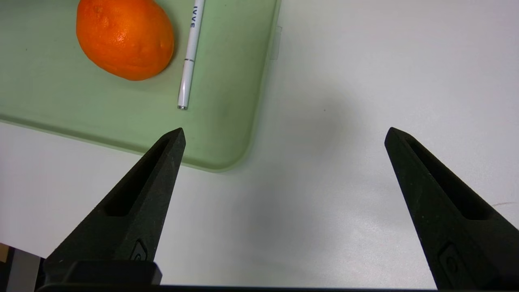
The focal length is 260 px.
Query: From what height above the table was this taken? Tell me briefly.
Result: It's 23.6 cm up.
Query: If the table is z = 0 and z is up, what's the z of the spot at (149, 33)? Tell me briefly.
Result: Its height is 5.5 cm.
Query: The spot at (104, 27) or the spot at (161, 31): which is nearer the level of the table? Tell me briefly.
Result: It's the spot at (161, 31).
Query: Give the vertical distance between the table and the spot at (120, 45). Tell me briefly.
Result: It's 6.8 cm up.
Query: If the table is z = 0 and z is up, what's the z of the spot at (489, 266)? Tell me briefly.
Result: Its height is 16.9 cm.
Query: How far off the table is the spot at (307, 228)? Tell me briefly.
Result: It's 0.0 cm up.
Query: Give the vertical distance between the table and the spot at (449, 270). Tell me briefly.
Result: It's 15.6 cm up.
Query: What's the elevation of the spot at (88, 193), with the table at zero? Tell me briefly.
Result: It's 0.0 cm up.
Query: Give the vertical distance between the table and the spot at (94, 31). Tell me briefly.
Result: It's 7.6 cm up.
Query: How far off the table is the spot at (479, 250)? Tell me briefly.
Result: Its height is 16.7 cm.
